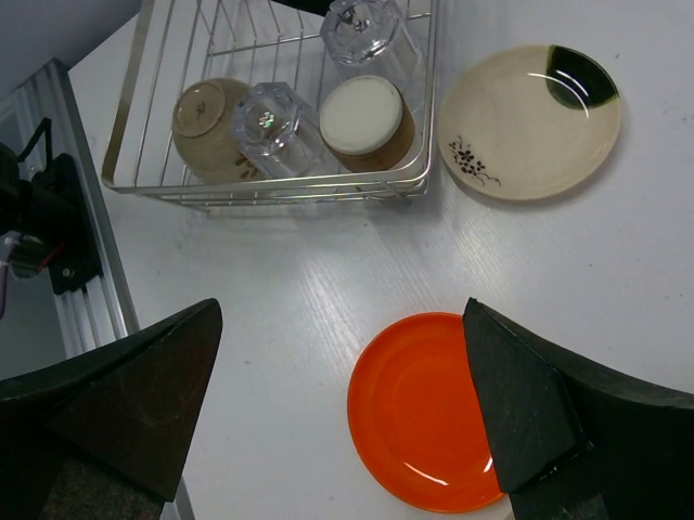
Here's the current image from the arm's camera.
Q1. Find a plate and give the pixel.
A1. <434, 412>

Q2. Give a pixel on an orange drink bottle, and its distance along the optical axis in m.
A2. I can't answer that: there isn't an orange drink bottle in the photo.

